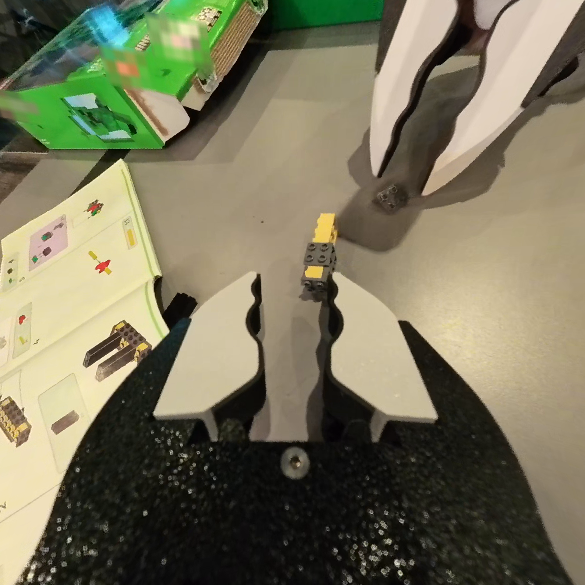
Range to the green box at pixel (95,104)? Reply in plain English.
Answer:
Roughly 0.262 meters.
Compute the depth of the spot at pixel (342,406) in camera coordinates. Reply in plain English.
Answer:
Close to 0.071 meters.
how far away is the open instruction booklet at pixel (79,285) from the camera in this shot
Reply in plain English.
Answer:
Roughly 0.230 meters.
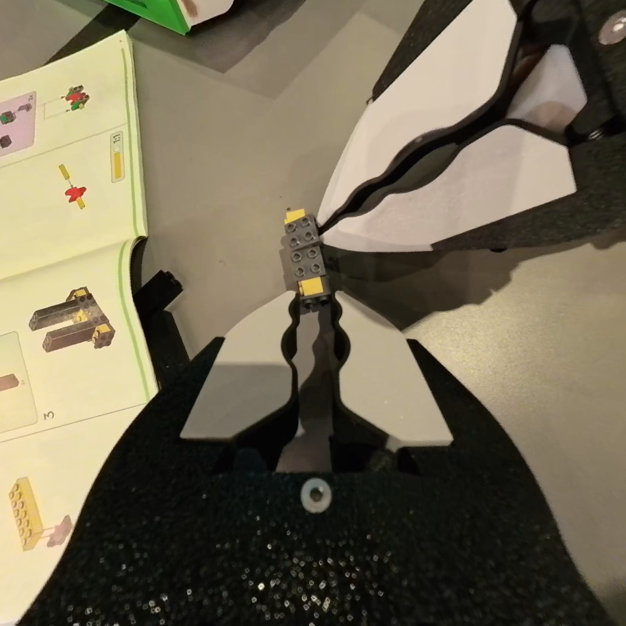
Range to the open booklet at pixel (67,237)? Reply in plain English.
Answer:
Roughly 0.181 meters.
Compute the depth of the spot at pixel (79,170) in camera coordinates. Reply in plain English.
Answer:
Close to 0.195 meters.
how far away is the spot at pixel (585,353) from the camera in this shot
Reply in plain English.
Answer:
Roughly 0.124 meters.
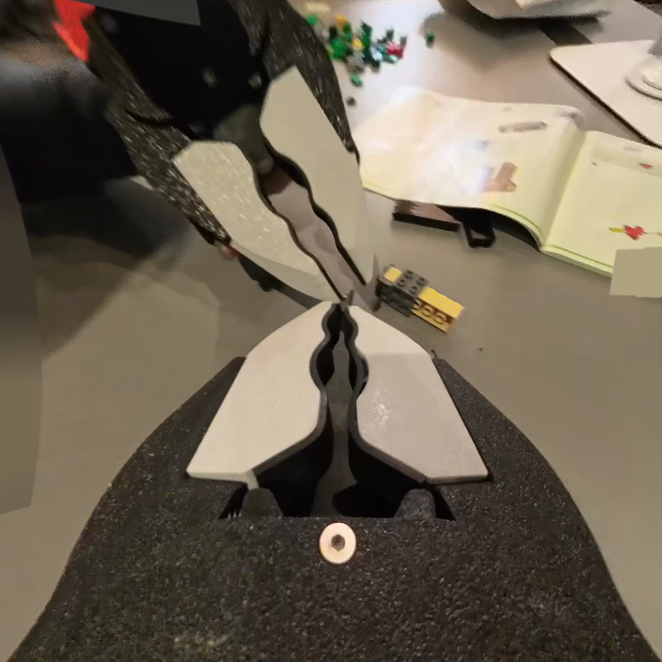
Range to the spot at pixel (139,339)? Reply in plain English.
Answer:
Roughly 0.190 meters.
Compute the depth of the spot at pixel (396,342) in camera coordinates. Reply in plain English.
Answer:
Close to 0.101 meters.
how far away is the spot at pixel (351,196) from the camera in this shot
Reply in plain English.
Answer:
Roughly 0.134 meters.
